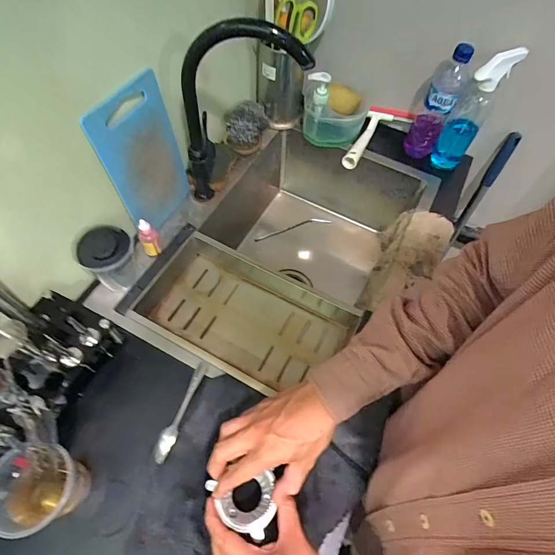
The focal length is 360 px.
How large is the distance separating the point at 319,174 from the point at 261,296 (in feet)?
1.318

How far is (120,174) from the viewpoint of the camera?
1.770ft

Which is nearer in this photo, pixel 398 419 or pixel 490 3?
pixel 398 419

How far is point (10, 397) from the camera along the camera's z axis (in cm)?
44.2

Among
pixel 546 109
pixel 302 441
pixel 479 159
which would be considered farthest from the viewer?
pixel 479 159

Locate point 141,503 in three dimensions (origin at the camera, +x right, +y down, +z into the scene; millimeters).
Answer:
(-174, 289, 463)

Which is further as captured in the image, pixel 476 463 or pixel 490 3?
pixel 490 3

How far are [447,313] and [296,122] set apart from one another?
0.629m

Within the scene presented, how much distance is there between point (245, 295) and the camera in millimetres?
666

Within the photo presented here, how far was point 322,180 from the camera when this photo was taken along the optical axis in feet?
3.019

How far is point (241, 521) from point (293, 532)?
6.0cm

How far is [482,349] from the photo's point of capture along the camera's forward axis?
295 millimetres

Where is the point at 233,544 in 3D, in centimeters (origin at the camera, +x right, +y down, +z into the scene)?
(-4.6, 28.3, 38.4)

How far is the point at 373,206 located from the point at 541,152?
0.368 m

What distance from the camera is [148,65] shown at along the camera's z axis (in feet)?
1.739

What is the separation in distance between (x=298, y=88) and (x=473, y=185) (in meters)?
0.479

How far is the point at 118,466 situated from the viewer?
0.489 meters

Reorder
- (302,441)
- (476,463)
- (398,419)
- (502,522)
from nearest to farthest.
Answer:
(502,522) < (476,463) < (302,441) < (398,419)

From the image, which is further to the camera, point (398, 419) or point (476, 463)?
point (398, 419)

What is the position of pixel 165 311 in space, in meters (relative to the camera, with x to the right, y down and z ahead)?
(-0.198, 0.060, 0.640)

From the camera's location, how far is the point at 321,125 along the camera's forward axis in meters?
0.765

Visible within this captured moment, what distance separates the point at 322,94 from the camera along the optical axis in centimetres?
72.5

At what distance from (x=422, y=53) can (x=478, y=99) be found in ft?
0.452
